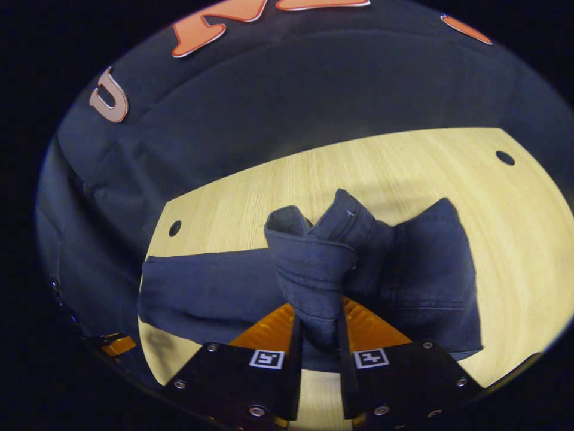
Guess how far the surface at x=296, y=152 is from the lens. Report lengths in cm. Roughly is fine.
Answer:
The camera is 44 cm from the surface at x=296, y=152.
Of the surface at x=371, y=322 and the surface at x=189, y=279, which has the smaller depth?
Answer:
The surface at x=371, y=322, I think.
Out of the surface at x=301, y=100 and the surface at x=442, y=254, which one is the farther away?
Answer:
The surface at x=301, y=100, by depth.
depth from camera for the surface at x=276, y=203
Report lengths in cm. Roughly is fine.
Answer:
About 36 cm.
